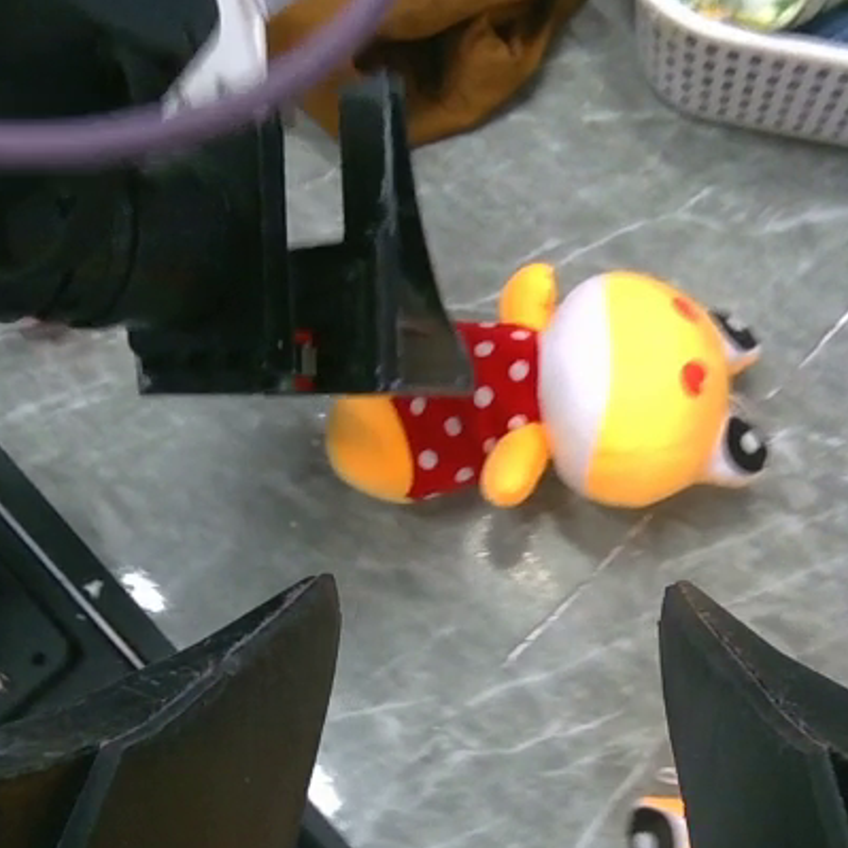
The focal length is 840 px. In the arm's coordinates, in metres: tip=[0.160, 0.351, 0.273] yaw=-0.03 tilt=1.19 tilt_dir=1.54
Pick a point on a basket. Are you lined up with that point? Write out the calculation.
Basket: pixel (789, 86)
Spot straight below the gripper: (517, 704)
Gap right in the image: about 0.144 m
Gap up in the image: about 0.312 m
Image right, in the arm's axes = (cos(yaw), sin(yaw)) = (cos(-0.03), sin(-0.03)) = (1.000, -0.030)
Image up, in the arm's axes = (-sin(yaw), cos(yaw)) = (0.030, 1.000)
Move = gap right * image right + gap up * image up = 0.144 * (1.000, -0.030) + 0.312 * (0.030, 1.000) = (0.153, 0.308) m
New position = tip + move = (0.160, 0.351) + (0.153, 0.308) = (0.313, 0.659) m
Distance to move = sqrt(0.153^2 + 0.308^2) = 0.344 m
Lined up (within 0.02 m)? 0.344 >= 0.02, so no
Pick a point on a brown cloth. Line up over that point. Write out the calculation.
Brown cloth: pixel (468, 49)
Spot straight below the gripper: (517, 704)
Gap right in the image: about -0.027 m
Gap up in the image: about 0.349 m
Image right, in the arm's axes = (cos(yaw), sin(yaw)) = (cos(-0.03), sin(-0.03)) = (1.000, -0.030)
Image up, in the arm's axes = (-sin(yaw), cos(yaw)) = (0.030, 1.000)
Move = gap right * image right + gap up * image up = -0.027 * (1.000, -0.030) + 0.349 * (0.030, 1.000) = (-0.017, 0.350) m
New position = tip + move = (0.160, 0.351) + (-0.017, 0.350) = (0.143, 0.701) m
Distance to move = sqrt((-0.017)^2 + 0.350^2) = 0.350 m
Lined up before the move (within 0.02 m)? 0.350 >= 0.02, so no
